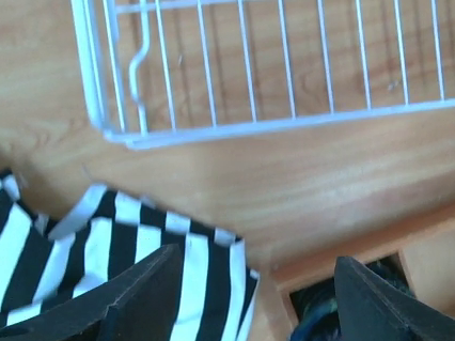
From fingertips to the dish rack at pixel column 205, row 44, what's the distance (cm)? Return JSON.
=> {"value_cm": 21.8}
